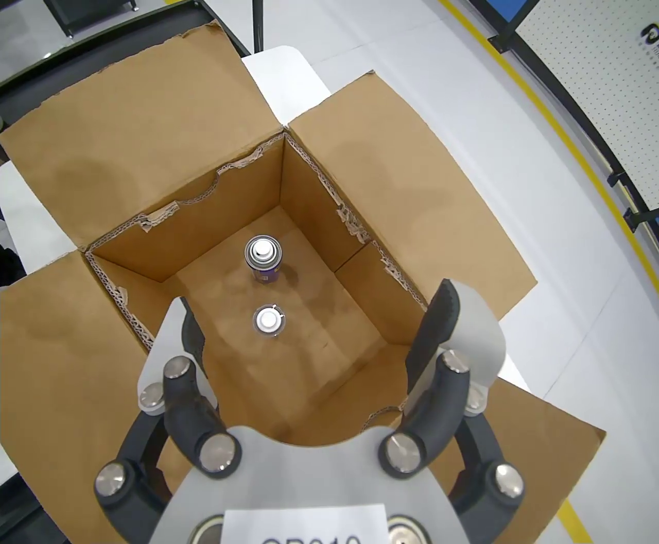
Operator: Where in the image do you see a spray can, and how far from the camera (in inches)? (Use "not visible" if it's out of view.)
Robot: column 264, row 255, 11.3 inches
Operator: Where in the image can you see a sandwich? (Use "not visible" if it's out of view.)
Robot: not visible
